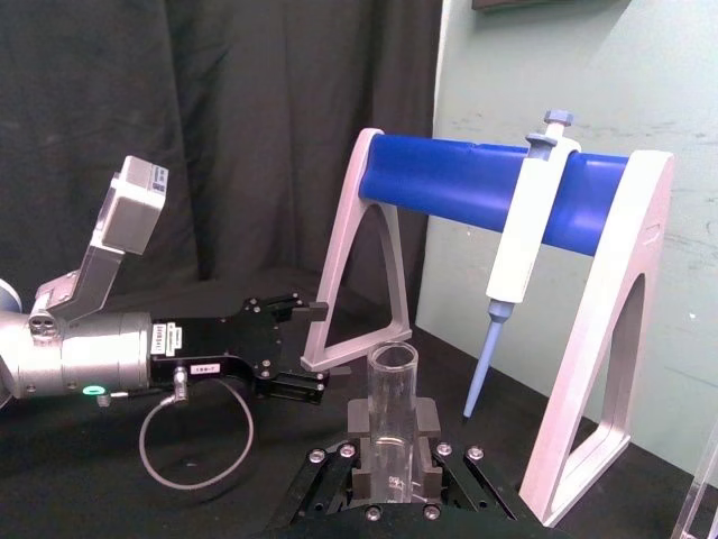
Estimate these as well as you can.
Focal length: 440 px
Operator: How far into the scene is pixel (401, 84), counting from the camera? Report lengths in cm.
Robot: 86.1
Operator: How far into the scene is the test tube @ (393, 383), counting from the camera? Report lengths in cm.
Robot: 13.8
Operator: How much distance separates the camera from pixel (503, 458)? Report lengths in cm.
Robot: 40.9
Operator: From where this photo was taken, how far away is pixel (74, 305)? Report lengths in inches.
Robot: 10.8
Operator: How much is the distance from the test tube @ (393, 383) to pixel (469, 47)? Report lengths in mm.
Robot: 850
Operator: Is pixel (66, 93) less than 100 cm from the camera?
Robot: yes
